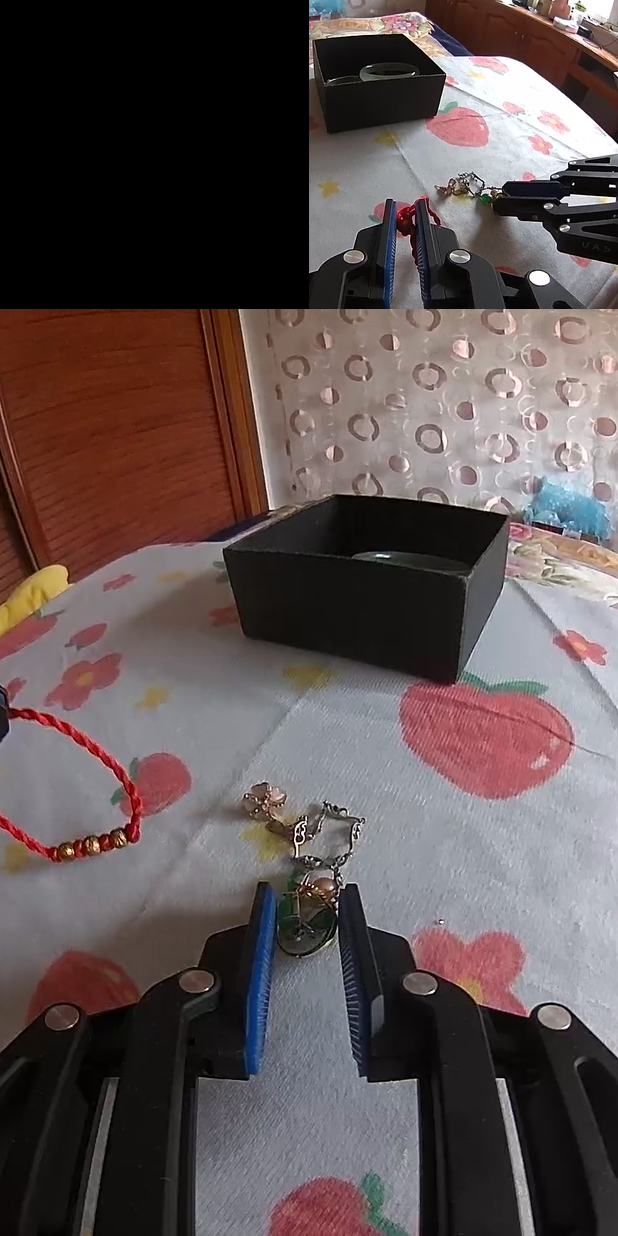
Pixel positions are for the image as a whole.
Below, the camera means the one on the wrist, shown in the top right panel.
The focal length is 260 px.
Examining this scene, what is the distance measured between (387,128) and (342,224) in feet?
0.398

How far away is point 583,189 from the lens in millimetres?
207

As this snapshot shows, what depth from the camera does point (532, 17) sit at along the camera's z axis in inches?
53.68

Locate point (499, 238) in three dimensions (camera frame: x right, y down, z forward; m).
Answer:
(0.032, 0.069, 0.206)

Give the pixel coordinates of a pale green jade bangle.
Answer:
(388, 69)

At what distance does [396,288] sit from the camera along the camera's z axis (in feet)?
0.497

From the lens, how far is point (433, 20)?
2.087 metres

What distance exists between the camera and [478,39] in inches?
69.15

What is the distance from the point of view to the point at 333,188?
191 mm

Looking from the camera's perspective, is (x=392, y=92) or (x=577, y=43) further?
(x=577, y=43)

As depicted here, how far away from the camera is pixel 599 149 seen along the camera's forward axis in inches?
14.15

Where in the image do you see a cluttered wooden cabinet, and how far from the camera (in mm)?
(531, 26), 1392 mm

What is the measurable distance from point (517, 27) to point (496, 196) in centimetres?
153.3

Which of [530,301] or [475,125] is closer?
[530,301]

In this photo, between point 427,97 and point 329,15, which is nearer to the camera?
point 427,97

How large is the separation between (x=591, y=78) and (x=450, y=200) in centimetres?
129.4

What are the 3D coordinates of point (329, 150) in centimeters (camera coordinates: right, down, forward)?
(-12.5, -0.3, 21.7)

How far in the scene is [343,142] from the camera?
0.229 metres

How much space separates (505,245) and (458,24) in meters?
2.001
